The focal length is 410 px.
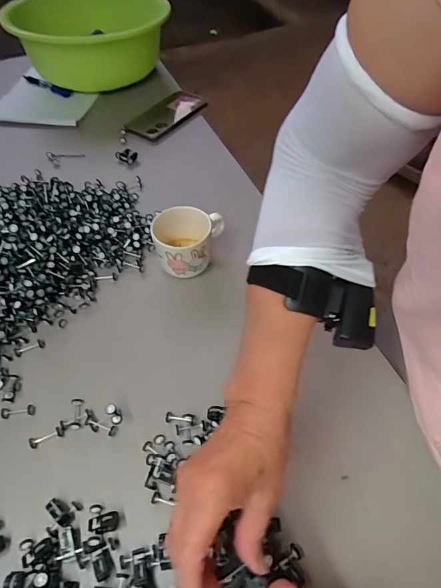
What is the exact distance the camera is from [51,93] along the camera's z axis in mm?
784

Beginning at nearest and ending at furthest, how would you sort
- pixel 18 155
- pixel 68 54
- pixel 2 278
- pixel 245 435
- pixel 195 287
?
pixel 245 435 < pixel 2 278 < pixel 195 287 < pixel 18 155 < pixel 68 54

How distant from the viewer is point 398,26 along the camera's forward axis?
8.61 inches

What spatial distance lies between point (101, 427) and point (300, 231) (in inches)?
10.91

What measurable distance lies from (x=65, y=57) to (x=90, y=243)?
17.02 inches

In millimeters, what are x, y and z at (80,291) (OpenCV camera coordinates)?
(-175, -4, 517)

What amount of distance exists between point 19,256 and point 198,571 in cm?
38.6

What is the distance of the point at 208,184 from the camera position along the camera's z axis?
2.196 feet

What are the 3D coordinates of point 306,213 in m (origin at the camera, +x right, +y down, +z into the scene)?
(0.063, -0.059, 0.306)

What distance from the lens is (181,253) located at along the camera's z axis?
49.7 centimetres

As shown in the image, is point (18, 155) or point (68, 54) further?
point (68, 54)

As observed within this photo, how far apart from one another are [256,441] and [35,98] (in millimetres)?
791

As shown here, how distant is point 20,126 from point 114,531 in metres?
0.683

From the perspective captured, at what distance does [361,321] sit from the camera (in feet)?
1.077

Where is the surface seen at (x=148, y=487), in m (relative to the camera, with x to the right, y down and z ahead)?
(-0.066, 0.177, 0.379)

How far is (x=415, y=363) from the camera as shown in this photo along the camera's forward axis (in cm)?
29.0

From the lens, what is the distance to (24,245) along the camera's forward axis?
48.7cm

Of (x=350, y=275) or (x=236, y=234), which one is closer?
(x=350, y=275)

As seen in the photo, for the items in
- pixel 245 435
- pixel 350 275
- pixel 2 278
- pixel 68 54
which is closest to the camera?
pixel 245 435

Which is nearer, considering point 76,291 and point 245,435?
point 245,435

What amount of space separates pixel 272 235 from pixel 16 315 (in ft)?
1.091

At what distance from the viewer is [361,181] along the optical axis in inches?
12.11

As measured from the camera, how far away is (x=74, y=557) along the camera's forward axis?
1.152ft
